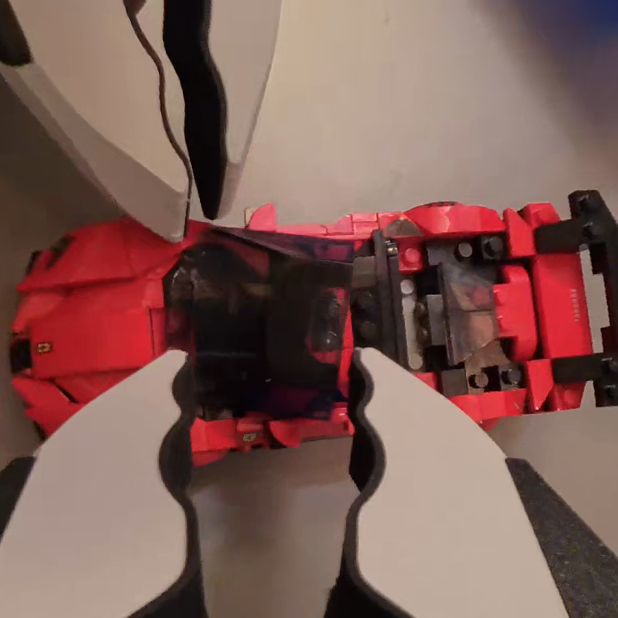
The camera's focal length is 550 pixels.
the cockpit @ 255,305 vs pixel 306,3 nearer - The cockpit @ 255,305.
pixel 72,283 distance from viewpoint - 14.6 cm.
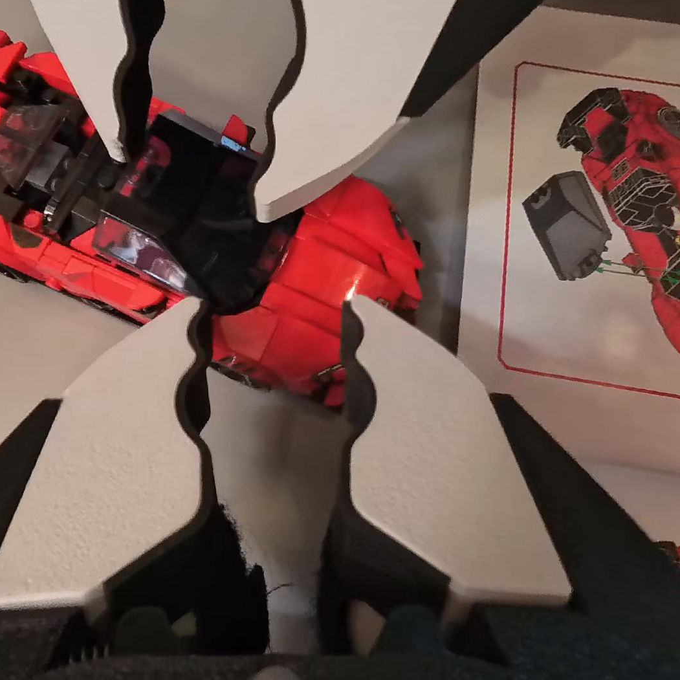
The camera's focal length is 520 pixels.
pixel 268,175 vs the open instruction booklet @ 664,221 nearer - Pixel 268,175.
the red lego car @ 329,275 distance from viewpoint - 15.3 cm.
